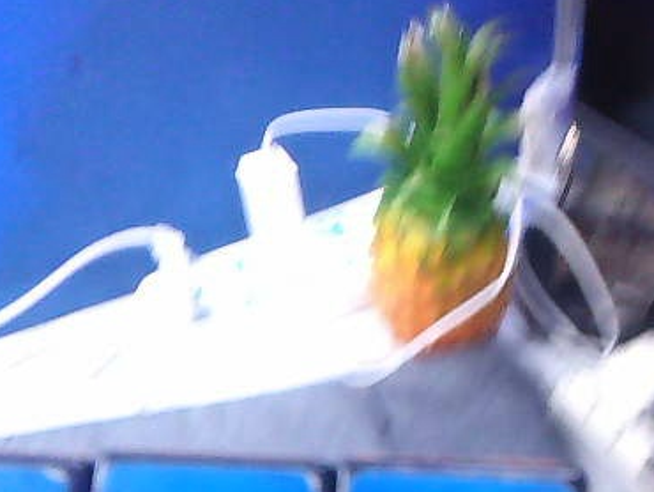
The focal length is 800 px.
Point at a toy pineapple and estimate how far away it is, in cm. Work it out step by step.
Location: (441, 243)
Opposite edges: (423, 328), (453, 13)
Size in the image = sqrt((453 - 423)^2 + (328 - 13)^2) = 316 px
Actual size ≈ 19.2 cm
Depth = focal length * actual size / size in the image = 800 * 19.2 / 316 = 48.6 cm
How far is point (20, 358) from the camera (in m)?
0.616
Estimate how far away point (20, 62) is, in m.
0.511
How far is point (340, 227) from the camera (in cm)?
65.4
